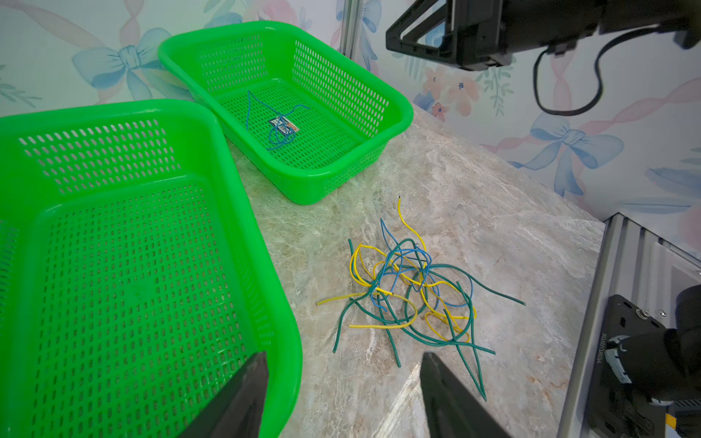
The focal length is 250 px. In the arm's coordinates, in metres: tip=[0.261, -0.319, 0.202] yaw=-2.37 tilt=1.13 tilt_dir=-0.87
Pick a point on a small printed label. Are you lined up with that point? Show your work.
Small printed label: at (286, 126)
Going straight down, the gripper lands at: (320, 399)
Error right in the picture ≈ -0.088 m
Error up in the picture ≈ 0.397 m
Picture right, in the arm's axes = (cos(yaw), sin(yaw)) = (cos(-2.37), sin(-2.37)) = (-0.717, -0.697)
Picture up, in the arm's axes = (-sin(yaw), cos(yaw)) = (0.697, -0.717)
Move = error right * picture right + error up * picture up = -0.088 * (-0.717, -0.697) + 0.397 * (0.697, -0.717) = (0.340, -0.223) m
Target = tip + move = (0.261, -0.319) + (0.340, -0.223) = (0.601, -0.542) m
Distance to move = sqrt(0.340^2 + (-0.223)^2) = 0.407 m
Lined up (within 0.02 m)? 0.407 >= 0.02, so no
